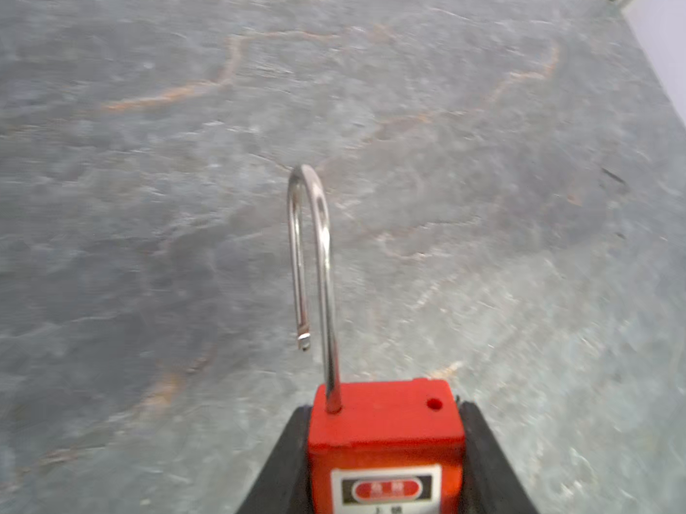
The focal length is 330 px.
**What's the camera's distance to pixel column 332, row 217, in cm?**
Around 24.0 centimetres.

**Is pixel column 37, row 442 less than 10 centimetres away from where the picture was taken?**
No

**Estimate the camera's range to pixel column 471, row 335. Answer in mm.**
242 millimetres.

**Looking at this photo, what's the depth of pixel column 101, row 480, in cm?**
It's roughly 17.4 centimetres from the lens.

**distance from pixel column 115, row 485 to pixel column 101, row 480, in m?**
approx 0.006 metres

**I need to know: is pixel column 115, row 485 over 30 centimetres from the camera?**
No

